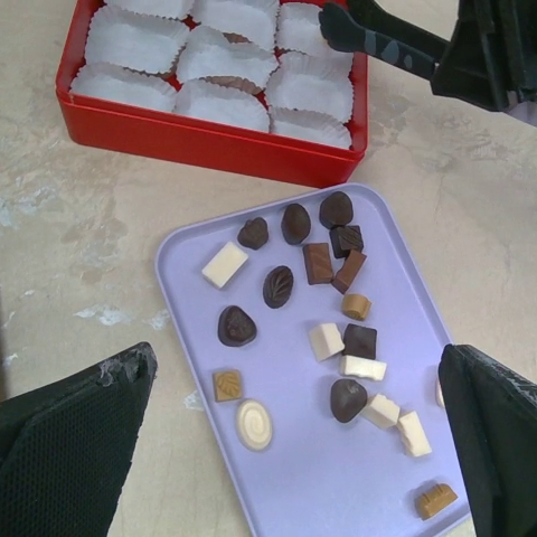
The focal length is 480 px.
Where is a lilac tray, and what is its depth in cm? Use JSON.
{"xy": [333, 483], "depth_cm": 37.6}
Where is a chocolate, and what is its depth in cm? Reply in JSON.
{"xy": [278, 285], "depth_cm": 39.9}
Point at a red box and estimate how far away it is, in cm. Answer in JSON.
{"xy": [110, 125], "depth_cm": 37.6}
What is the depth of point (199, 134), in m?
0.386
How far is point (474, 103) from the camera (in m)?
0.335
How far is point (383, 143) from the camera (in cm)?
50.1
